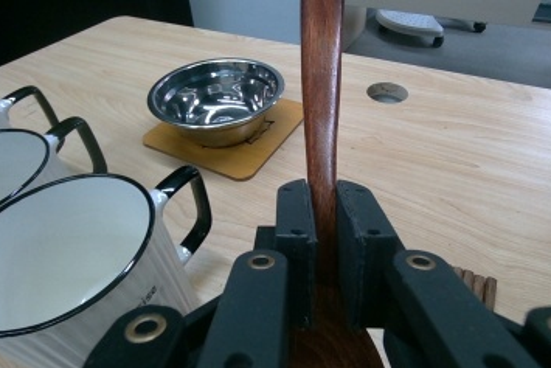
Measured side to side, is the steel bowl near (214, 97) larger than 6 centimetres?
Yes.
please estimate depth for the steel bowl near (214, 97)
376 millimetres.
